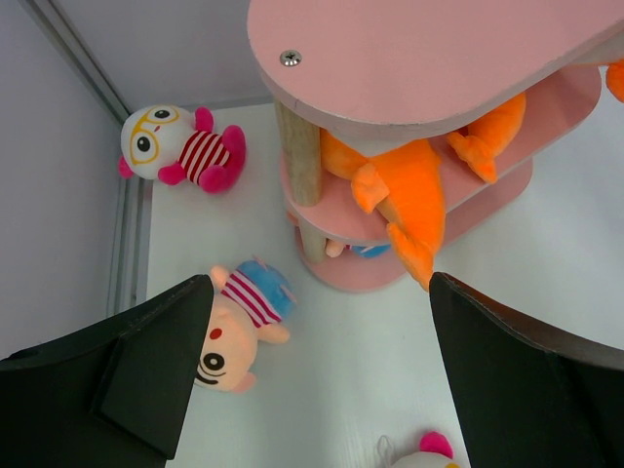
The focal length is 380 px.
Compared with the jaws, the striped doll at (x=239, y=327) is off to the left.
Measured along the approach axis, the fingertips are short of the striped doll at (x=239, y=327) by 12 cm.
